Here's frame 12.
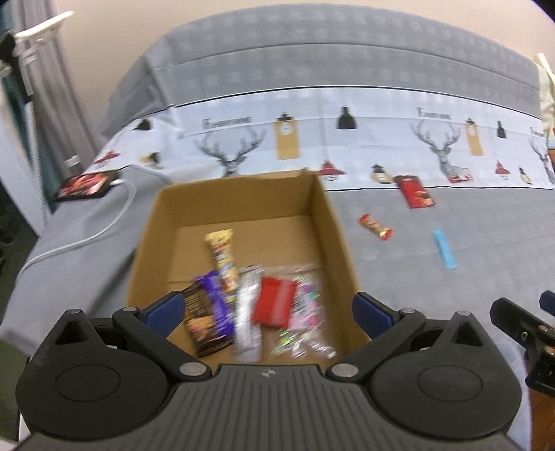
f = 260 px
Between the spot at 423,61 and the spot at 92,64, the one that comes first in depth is the spot at 423,61.
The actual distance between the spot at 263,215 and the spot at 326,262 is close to 6 inches.
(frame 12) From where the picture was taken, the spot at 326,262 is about 16 inches away.
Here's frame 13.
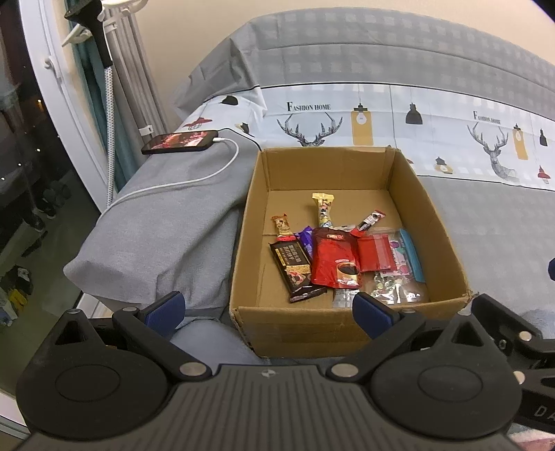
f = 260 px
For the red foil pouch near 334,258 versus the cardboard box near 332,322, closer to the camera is the cardboard box.
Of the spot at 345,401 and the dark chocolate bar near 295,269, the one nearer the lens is the spot at 345,401.
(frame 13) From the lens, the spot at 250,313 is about 10 inches away.
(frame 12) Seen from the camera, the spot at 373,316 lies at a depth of 4 inches.
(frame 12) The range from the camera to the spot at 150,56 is 21 inches.
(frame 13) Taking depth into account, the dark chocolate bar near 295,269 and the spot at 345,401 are 14 inches apart.
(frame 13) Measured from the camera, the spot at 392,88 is 24 inches away.
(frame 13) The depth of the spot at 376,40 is 22 inches.
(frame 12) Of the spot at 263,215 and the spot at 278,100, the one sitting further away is the spot at 278,100.
